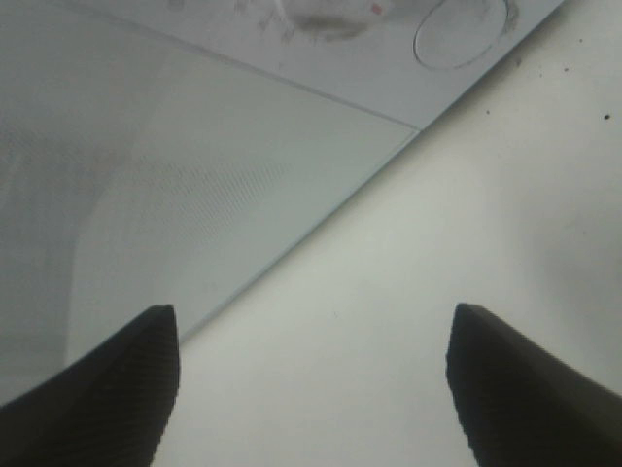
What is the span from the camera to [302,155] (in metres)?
0.219

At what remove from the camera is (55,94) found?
0.533 feet

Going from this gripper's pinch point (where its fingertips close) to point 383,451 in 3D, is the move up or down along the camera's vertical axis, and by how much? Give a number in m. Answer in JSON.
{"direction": "down", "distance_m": 0.078}

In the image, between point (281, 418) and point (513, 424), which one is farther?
point (281, 418)

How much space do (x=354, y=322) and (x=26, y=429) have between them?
20.1cm

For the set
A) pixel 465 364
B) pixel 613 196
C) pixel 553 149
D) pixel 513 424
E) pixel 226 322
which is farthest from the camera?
pixel 226 322

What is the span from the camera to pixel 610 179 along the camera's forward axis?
17.1 centimetres

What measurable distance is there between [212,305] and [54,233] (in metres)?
0.143

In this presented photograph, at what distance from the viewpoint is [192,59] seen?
16.2 cm

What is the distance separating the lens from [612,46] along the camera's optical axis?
0.178m

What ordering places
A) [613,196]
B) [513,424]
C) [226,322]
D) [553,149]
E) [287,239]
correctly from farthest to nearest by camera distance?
[226,322]
[287,239]
[553,149]
[613,196]
[513,424]

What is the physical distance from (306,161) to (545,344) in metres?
0.122

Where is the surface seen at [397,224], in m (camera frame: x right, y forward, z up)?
(0.044, 0.246, -0.005)

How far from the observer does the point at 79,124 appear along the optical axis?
17.5 cm

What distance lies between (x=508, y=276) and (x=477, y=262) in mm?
15

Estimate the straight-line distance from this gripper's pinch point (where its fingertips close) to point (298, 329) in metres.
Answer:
0.176

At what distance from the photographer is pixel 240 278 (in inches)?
12.30

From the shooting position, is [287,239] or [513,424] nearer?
[513,424]

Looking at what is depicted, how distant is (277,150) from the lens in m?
0.212

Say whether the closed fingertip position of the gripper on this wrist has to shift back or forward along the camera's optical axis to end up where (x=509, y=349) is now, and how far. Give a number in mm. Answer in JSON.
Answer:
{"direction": "back", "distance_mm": 27}

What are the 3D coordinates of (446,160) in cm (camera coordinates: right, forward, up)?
(6.4, 22.9, 2.6)

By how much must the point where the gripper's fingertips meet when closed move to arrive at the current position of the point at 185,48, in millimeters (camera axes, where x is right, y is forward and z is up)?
(-41, 37, 85)

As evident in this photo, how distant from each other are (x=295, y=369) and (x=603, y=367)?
6.67 inches

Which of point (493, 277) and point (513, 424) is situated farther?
point (493, 277)

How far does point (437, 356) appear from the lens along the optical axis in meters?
0.212

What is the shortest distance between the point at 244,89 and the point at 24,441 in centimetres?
13.7

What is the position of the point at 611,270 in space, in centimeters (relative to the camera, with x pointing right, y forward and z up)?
(10.1, 16.5, -1.9)
